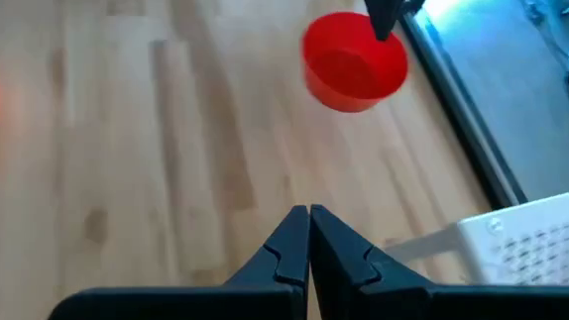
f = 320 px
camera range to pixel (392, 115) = 18.2 inches
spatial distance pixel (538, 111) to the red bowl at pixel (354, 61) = 93.8 inches
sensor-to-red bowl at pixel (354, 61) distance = 15.4 inches
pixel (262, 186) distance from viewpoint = 13.9 inches
